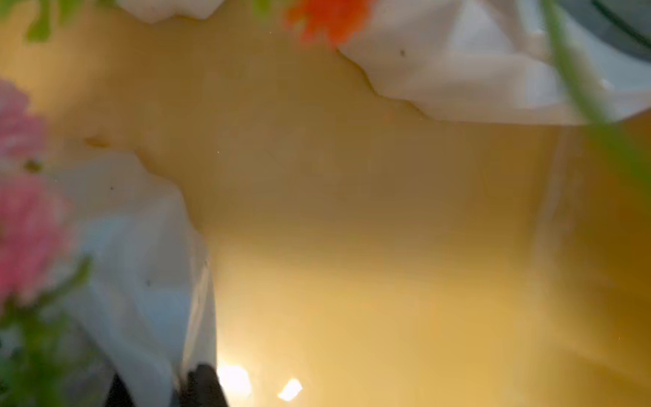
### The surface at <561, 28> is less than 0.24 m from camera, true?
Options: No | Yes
Yes

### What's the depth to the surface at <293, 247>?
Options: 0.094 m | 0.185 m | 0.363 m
0.185 m

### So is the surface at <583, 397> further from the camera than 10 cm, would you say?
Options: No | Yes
Yes

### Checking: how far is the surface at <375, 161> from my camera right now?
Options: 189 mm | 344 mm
189 mm

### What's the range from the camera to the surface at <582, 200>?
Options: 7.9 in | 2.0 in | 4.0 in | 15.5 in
7.9 in

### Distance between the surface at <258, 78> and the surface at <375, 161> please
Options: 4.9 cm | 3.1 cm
4.9 cm

